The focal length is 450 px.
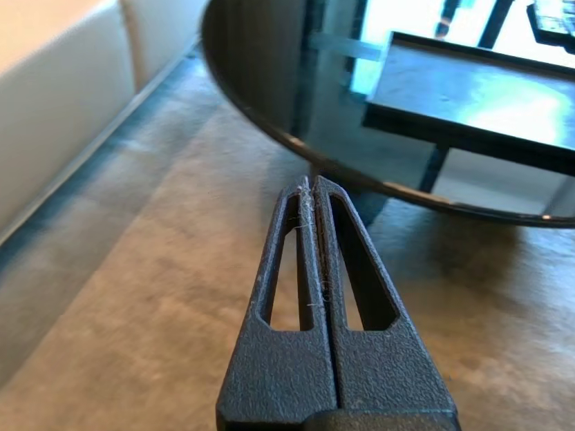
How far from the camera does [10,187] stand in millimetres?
787

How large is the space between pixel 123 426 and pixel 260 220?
1.706 feet

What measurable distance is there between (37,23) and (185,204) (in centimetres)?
48.4

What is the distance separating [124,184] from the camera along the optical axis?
113.5 cm

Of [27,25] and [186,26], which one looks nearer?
[27,25]

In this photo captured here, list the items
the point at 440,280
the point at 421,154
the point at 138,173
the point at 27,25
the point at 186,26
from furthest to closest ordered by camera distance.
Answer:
the point at 186,26 > the point at 138,173 > the point at 440,280 > the point at 27,25 > the point at 421,154

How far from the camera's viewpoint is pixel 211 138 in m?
1.280

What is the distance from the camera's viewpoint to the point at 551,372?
34.13 inches

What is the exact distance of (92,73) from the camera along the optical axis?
0.937 metres

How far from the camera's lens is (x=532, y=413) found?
0.810 m

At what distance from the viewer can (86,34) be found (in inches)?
34.72

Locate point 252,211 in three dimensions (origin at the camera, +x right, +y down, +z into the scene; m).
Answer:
(-0.087, -0.009, 1.096)

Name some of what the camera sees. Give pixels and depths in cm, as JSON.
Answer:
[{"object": "tray", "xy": [493, 99], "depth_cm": 68.7}]

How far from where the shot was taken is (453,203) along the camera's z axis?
1.765 ft

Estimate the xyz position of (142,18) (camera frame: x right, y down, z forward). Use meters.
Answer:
(-0.350, -0.473, 1.069)

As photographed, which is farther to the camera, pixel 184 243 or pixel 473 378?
pixel 184 243

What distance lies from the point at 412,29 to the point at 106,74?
65.7 cm

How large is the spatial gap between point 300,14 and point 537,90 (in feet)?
1.413
